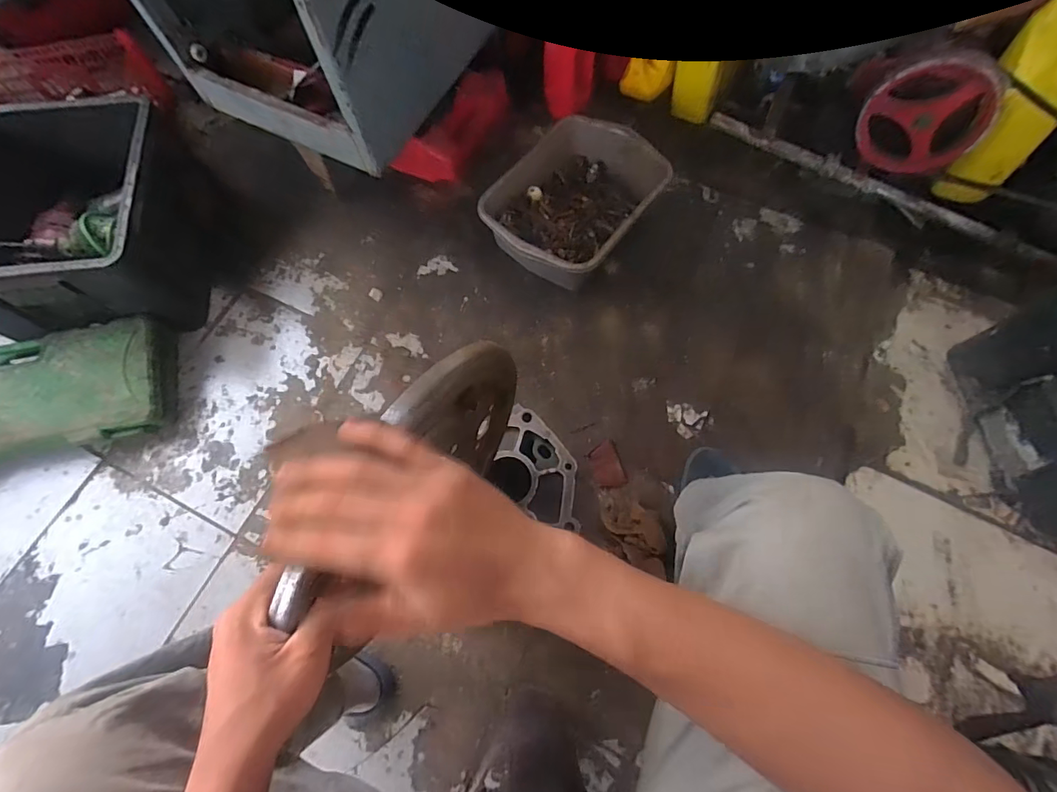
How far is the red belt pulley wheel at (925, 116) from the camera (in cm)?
77.3
